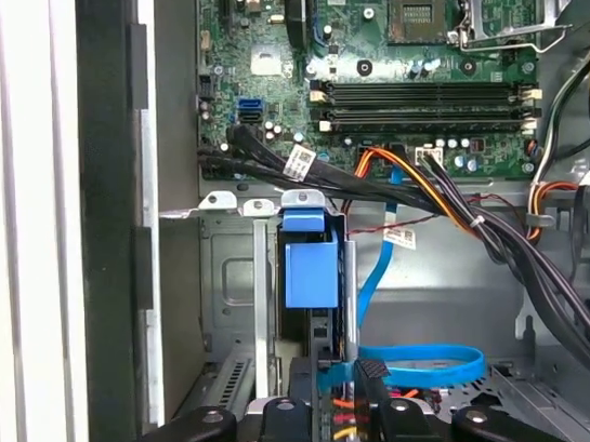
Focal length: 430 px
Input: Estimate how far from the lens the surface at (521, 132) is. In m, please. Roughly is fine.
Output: That's 0.31 m.
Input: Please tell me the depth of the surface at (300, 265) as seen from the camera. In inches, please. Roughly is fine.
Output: Somewhere near 7 in.
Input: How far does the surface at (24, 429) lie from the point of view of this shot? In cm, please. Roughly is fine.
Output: Roughly 35 cm.
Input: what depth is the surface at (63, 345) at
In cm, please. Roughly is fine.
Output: The depth is 34 cm.
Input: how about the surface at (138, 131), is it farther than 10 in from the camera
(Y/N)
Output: N
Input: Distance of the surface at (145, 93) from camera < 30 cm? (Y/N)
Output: Y
